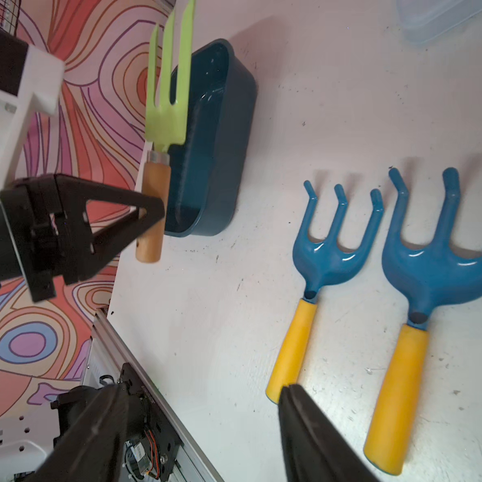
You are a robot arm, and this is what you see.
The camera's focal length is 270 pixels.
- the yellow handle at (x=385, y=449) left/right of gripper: right
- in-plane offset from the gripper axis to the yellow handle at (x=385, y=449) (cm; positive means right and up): (13.1, -12.9)
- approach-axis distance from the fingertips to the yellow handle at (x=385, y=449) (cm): 5.7
